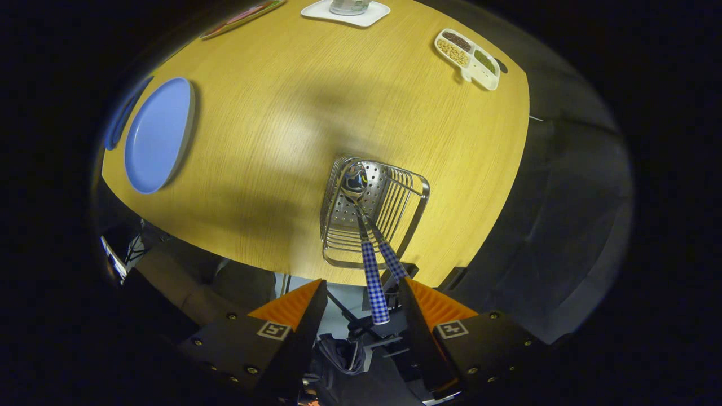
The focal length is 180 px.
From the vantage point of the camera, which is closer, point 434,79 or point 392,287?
point 434,79

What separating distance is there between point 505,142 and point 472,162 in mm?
116

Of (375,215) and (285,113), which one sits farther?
(375,215)

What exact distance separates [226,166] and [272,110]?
97 millimetres

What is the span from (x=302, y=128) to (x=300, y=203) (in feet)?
0.343

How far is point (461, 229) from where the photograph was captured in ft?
0.985

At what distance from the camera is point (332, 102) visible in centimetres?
17.8

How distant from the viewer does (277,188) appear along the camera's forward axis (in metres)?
0.200

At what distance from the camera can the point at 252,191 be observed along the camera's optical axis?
192 millimetres

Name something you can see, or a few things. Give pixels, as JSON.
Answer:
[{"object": "wire cutlery holder", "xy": [369, 211]}]

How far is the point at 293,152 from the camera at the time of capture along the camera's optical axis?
19.0cm

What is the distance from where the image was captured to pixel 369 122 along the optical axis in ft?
0.646

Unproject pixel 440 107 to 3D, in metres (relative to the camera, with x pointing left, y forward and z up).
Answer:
(-0.106, 0.207, 0.160)

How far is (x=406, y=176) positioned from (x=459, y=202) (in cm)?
12.2

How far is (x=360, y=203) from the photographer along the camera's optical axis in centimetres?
22.9

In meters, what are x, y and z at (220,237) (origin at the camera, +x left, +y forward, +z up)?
(0.214, 0.197, -0.054)

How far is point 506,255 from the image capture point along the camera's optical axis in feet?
0.998

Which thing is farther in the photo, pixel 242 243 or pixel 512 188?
pixel 512 188
